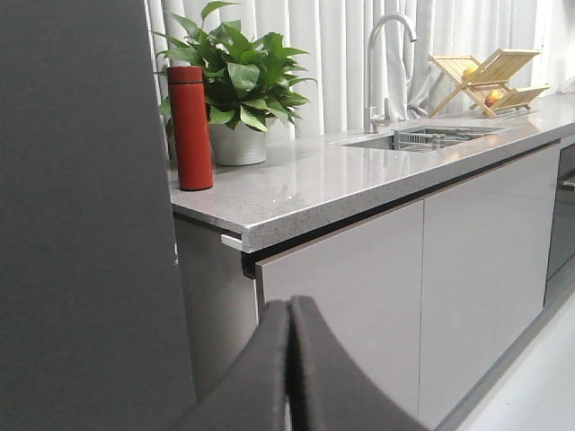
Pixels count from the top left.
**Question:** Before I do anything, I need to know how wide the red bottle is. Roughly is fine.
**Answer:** 66 millimeters

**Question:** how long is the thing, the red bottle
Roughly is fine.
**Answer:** 241 millimeters

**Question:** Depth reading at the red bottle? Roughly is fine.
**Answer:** 856 millimeters

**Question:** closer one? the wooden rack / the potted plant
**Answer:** The potted plant

